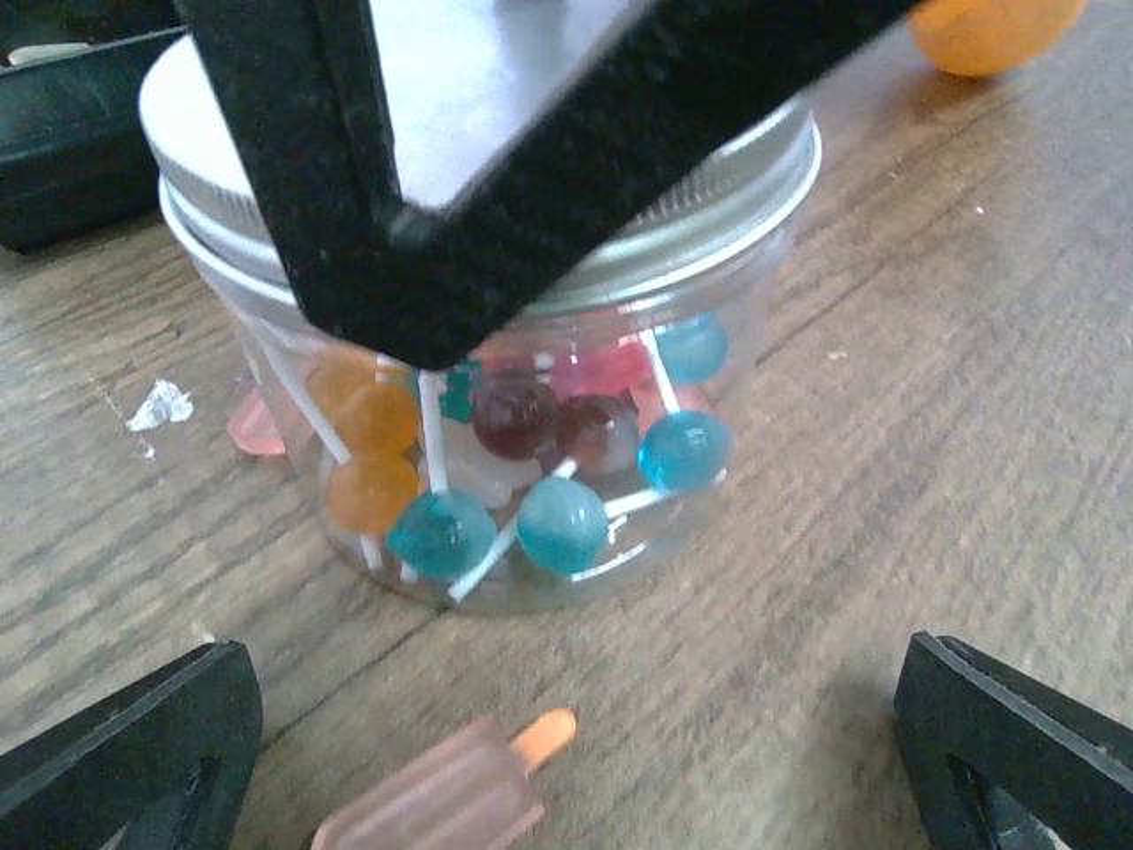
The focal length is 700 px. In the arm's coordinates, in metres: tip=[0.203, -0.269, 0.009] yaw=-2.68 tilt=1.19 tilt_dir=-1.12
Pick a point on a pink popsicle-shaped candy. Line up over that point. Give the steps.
Pink popsicle-shaped candy: pixel (436, 806)
Where the gripper would land: (578, 683)
Error right in the image ≈ -0.019 m
Error up in the image ≈ -0.013 m
Image right, in the arm's axes = (cos(yaw), sin(yaw)) = (cos(-2.68), sin(-2.68)) = (-0.895, -0.445)
Image up, in the arm's axes = (-sin(yaw), cos(yaw)) = (0.445, -0.895)
Move = error right · image right + error up · image up = -0.019 · (-0.895, -0.445) + (-0.013) · (0.445, -0.895) = (0.011, 0.020) m
Goal = tip + move = (0.203, -0.269) + (0.011, 0.020) = (0.214, -0.249) m
Distance to move = √(0.011² + 0.020²) = 0.023 m
Already lined up (within 0.02 m)? 0.023 ≥ 0.02, so no
